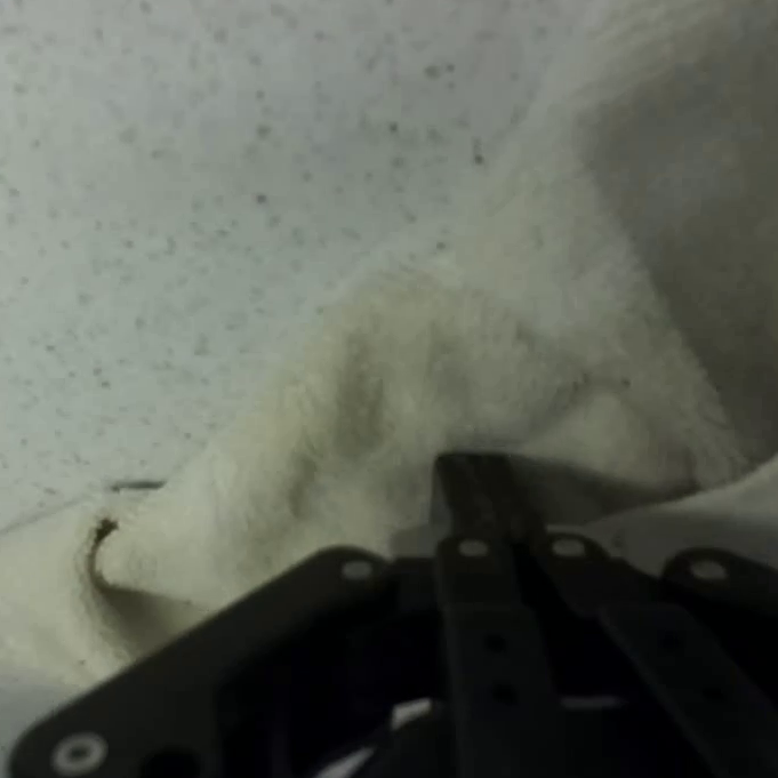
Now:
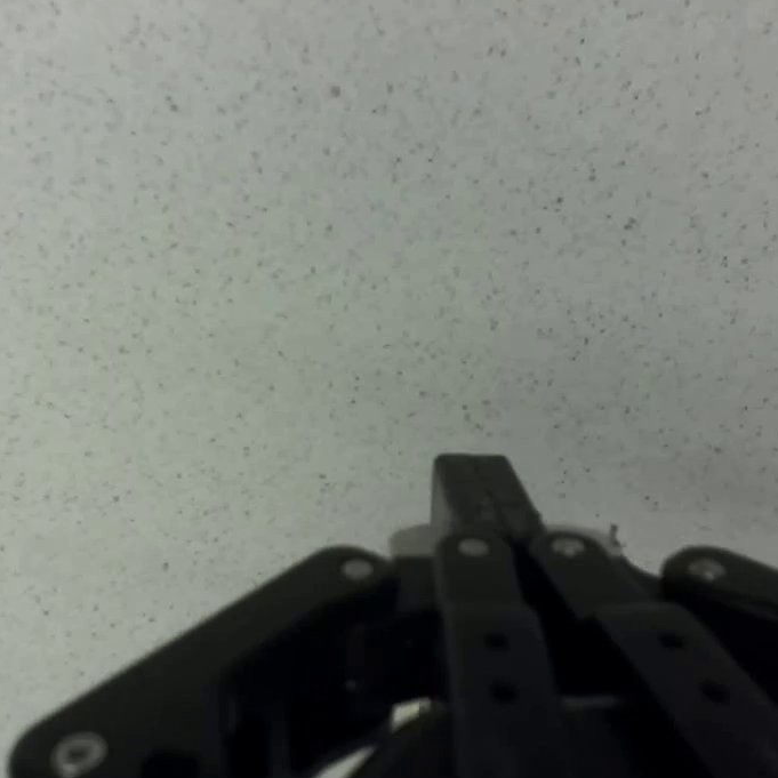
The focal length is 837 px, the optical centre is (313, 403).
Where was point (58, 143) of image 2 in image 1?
out of view
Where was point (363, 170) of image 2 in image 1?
out of view
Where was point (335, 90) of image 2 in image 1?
out of view
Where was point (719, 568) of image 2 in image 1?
on the gripper
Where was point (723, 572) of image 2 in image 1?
on the gripper
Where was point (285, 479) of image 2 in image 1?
out of view
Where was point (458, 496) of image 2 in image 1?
on the gripper
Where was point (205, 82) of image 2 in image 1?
out of view
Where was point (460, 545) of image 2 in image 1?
on the gripper
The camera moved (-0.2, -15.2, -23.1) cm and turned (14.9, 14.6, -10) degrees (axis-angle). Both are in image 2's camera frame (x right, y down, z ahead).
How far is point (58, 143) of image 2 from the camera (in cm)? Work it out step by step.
Same point in image 1: out of view, so can't triangulate
Depth ≈ 26.1 cm
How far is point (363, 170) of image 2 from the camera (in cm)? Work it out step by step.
Same point in image 1: out of view, so can't triangulate
Depth ≈ 26.2 cm
